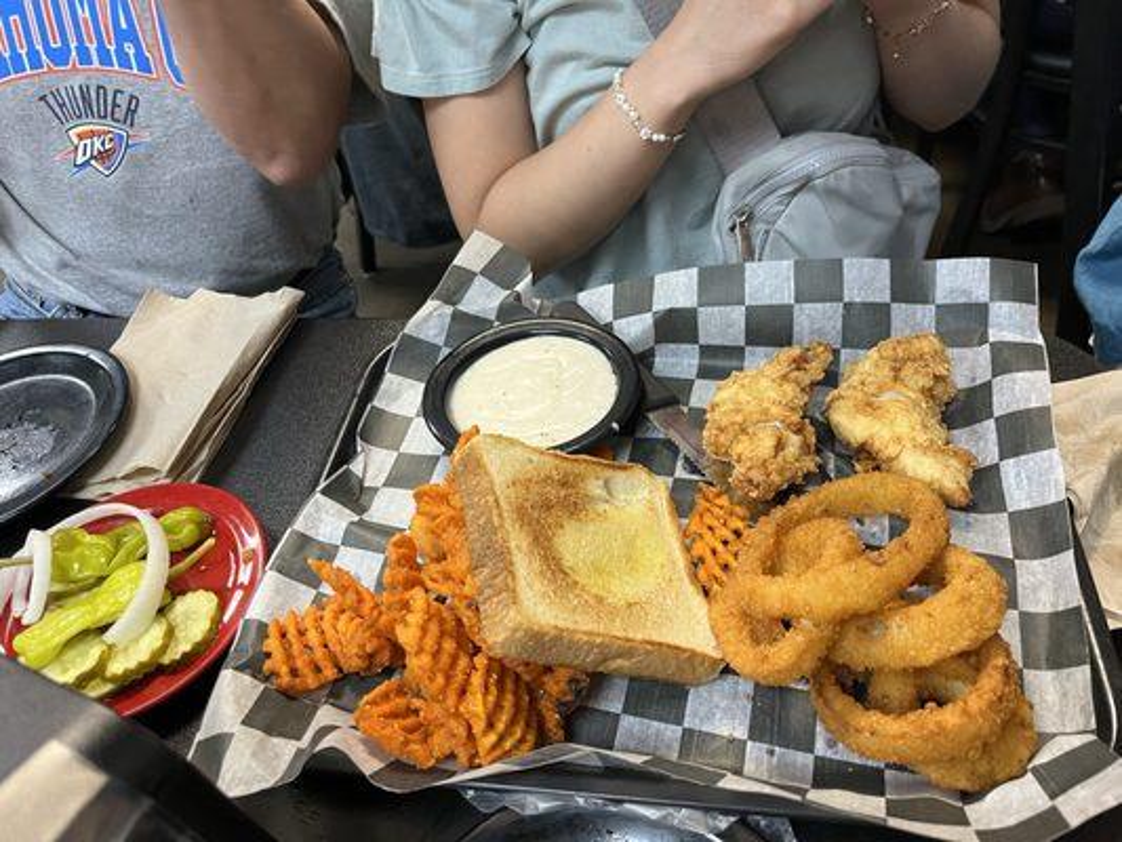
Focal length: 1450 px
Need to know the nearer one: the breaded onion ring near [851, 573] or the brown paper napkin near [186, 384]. the breaded onion ring
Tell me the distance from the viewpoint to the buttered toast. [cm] approximately 58.4 cm
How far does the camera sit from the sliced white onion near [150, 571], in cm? approximately 57.6 cm
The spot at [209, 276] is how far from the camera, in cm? approximately 82.5 cm
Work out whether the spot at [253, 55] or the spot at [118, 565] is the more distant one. the spot at [253, 55]
